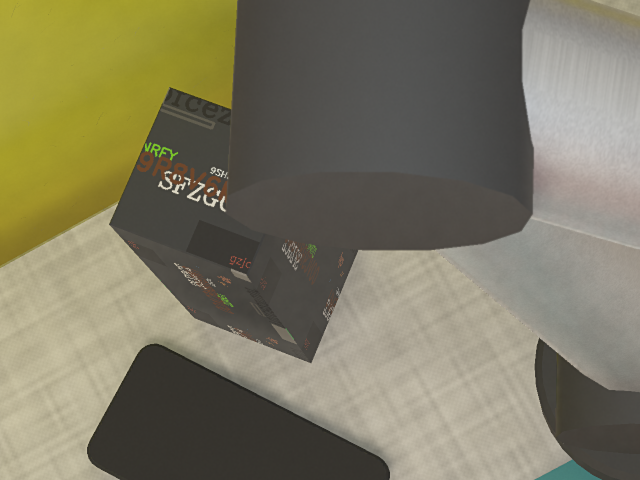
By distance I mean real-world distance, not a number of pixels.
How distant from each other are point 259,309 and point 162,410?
0.139m

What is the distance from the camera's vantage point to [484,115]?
2.065 ft

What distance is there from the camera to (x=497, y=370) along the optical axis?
117.9cm

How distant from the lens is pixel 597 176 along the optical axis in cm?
66.7

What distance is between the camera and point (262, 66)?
639 mm

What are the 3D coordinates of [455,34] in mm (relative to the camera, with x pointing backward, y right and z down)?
(-629, 39, -59)

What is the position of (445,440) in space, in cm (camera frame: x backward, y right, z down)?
(-117.3, 6.8, 10.8)

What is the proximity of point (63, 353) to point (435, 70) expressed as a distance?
2.057ft

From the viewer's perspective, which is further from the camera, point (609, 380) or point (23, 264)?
point (23, 264)

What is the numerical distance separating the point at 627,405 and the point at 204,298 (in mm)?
235

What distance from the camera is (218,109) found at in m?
1.018

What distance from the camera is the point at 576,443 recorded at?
1.067 meters

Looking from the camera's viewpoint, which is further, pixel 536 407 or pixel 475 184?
pixel 536 407

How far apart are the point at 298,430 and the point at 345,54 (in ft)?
1.887

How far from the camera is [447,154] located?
2.032 feet

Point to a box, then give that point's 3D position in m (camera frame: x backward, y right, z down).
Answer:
(217, 248), at (-1.001, -0.047, 0.004)

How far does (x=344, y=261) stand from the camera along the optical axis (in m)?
1.182

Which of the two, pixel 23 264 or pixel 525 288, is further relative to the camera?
pixel 23 264
